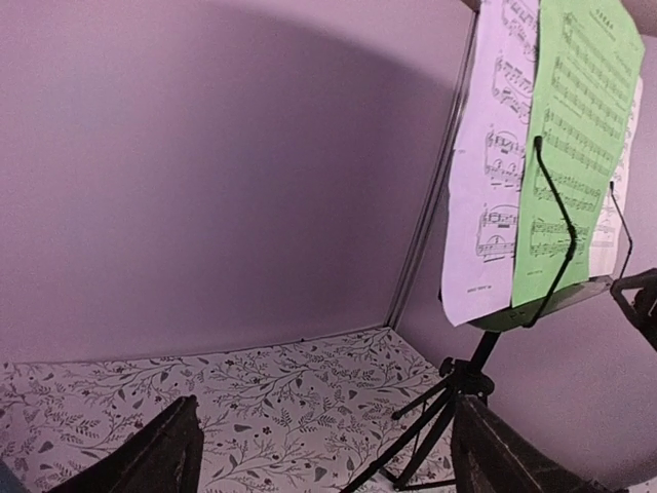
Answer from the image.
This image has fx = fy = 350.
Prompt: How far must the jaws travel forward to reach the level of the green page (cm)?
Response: 19.8 centimetres more.

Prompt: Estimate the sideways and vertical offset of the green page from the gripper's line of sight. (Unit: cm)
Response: Roughly 22.8 centimetres right and 14.7 centimetres up.

